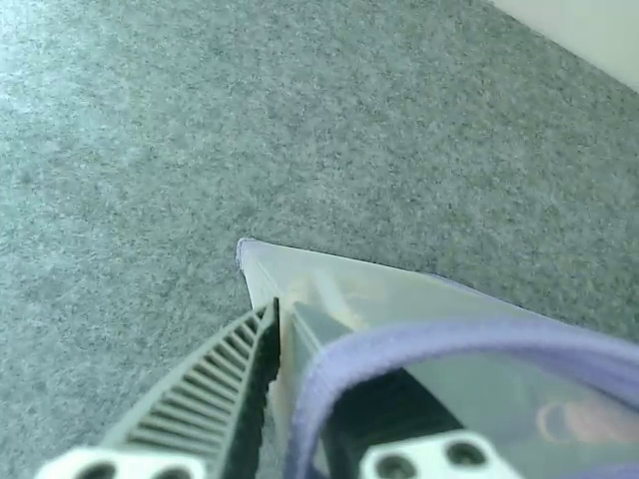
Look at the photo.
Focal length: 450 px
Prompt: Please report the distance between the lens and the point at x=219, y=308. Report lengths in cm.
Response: The camera sees the point at x=219, y=308 at a depth of 26.6 cm.

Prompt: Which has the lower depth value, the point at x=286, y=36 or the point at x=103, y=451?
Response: For the point at x=286, y=36 versus the point at x=103, y=451, closer to the camera is the point at x=103, y=451.

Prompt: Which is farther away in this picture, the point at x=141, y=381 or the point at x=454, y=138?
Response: Of the point at x=141, y=381 and the point at x=454, y=138, the one with the larger depth is the point at x=454, y=138.

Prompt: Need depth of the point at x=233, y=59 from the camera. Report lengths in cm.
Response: The camera sees the point at x=233, y=59 at a depth of 31.5 cm.

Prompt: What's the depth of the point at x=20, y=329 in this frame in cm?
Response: The distance between the camera and the point at x=20, y=329 comes out to 23.8 cm.

